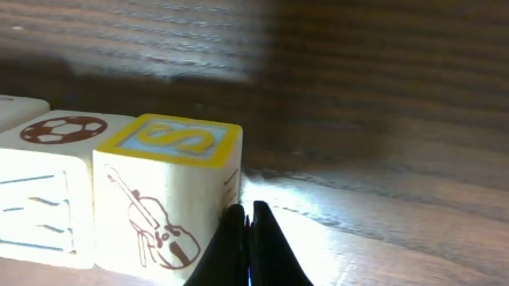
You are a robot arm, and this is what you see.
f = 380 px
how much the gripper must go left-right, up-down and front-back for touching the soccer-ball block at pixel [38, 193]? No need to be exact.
left: 2 inches, up: 1 inch, back: 0 inches
